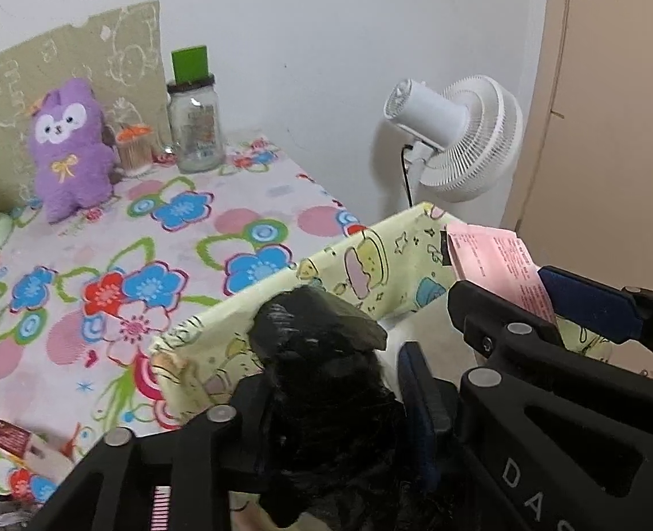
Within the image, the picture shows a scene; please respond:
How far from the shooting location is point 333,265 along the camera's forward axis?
0.635ft

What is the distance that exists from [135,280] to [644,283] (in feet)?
3.90

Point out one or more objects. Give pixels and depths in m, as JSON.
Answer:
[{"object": "green lid", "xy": [190, 64], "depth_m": 0.398}, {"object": "purple plush toy", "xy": [68, 149], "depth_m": 0.382}, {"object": "crumpled black plastic bag", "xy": [323, 361], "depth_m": 0.076}, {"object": "yellow cartoon-print fabric bin", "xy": [368, 258], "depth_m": 0.204}, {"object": "flowered tablecloth", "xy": [111, 258], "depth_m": 0.344}]

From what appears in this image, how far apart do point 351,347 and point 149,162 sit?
21.97 inches

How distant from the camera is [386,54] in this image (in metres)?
0.65

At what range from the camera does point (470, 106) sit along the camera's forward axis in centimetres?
61.4

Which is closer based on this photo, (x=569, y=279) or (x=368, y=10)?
(x=569, y=279)

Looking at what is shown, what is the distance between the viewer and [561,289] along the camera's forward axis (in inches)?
4.76

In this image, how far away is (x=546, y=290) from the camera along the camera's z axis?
5.09 inches

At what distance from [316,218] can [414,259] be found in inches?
7.48

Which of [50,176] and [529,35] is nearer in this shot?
[50,176]

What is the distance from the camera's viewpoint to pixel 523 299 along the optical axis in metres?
0.13

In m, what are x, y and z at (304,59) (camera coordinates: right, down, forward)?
(-0.047, -0.393, 0.594)

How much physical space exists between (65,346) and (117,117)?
425mm

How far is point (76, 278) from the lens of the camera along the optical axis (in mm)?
316

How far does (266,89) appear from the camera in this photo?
0.60 m

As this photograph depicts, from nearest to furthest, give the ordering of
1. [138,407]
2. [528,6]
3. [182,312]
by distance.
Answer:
1. [138,407]
2. [182,312]
3. [528,6]

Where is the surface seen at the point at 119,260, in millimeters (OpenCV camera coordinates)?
(-228, -4, 340)
